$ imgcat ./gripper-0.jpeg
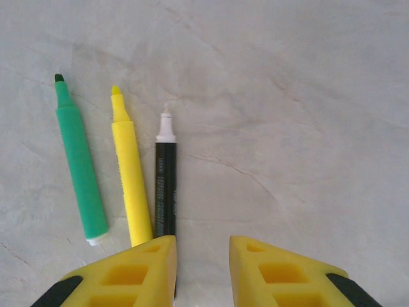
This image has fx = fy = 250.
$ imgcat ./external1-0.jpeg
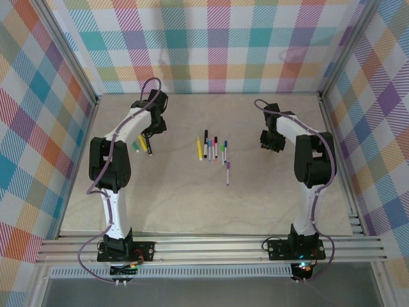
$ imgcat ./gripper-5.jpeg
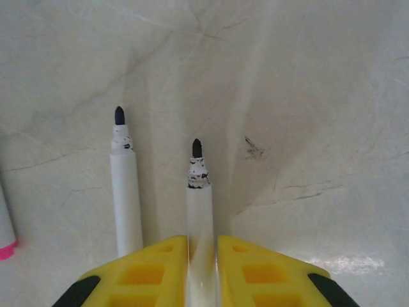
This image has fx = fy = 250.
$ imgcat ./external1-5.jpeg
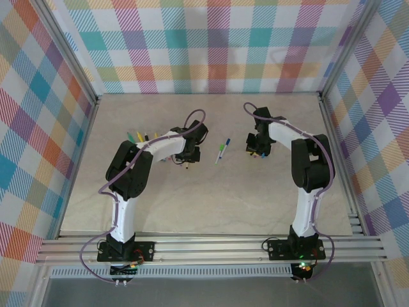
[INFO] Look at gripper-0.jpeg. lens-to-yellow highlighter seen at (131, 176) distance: 17 cm
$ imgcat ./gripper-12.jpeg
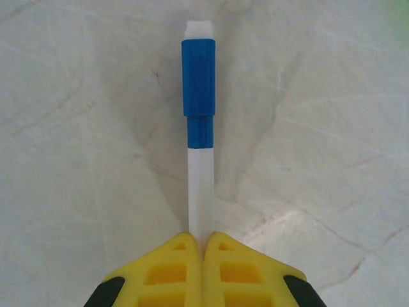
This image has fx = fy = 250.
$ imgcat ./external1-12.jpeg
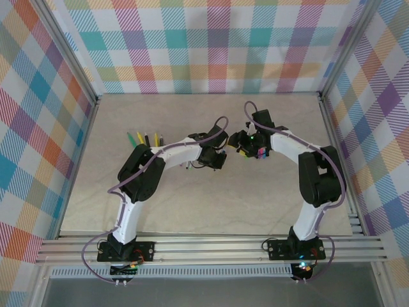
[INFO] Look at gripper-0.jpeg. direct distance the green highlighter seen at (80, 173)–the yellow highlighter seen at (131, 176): 4 cm
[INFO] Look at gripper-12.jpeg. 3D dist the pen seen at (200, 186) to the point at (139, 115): 3 cm
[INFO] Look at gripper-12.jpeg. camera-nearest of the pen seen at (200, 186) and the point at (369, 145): The pen seen at (200, 186)
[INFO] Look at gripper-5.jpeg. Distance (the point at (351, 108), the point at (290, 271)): 6 cm
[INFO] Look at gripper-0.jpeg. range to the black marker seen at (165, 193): 17 cm
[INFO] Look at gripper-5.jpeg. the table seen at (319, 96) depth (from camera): 9 cm
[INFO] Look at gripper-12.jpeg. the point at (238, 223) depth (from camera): 10 cm
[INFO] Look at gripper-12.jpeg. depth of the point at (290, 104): 10 cm
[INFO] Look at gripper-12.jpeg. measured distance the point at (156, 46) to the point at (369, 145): 10 cm
